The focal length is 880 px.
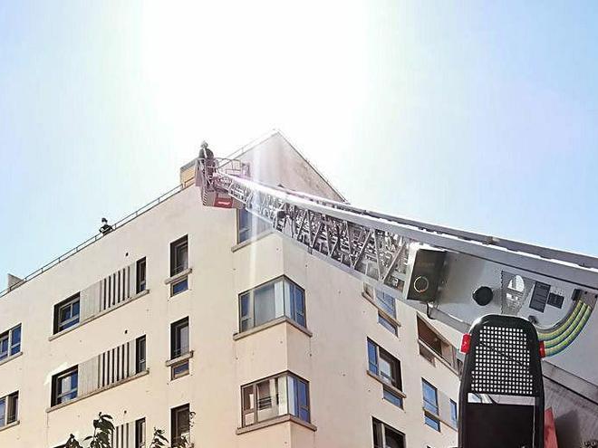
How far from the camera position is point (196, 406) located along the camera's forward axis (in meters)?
20.4

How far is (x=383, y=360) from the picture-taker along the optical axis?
23.8m

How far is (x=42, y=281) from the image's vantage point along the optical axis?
27015 millimetres

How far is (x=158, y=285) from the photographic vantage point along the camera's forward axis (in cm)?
2284

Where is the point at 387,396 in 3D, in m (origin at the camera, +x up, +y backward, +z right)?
(-4.53, -23.13, 2.31)

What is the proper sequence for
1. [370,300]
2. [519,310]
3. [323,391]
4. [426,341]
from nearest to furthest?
[519,310], [323,391], [370,300], [426,341]

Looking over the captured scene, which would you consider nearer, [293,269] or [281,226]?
[281,226]

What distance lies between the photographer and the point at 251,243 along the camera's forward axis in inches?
824

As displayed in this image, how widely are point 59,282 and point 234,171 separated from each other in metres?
7.35

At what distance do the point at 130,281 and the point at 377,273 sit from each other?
15.0 meters

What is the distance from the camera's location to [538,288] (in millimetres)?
4995

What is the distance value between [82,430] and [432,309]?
17966 mm

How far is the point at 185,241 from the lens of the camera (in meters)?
23.0

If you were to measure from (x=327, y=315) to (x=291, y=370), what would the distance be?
8.76 feet

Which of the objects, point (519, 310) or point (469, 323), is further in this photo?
point (469, 323)

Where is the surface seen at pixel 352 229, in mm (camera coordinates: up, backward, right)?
(-68, -11111, 677)

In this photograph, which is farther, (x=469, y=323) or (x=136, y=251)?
(x=136, y=251)

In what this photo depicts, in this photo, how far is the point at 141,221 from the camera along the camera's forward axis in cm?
2429

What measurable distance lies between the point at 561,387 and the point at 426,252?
250 cm

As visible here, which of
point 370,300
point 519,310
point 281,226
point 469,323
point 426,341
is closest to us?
point 519,310

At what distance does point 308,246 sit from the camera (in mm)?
13360

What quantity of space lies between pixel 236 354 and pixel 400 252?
1168 centimetres

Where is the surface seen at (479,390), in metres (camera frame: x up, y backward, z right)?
(-0.67, -3.56, 0.73)
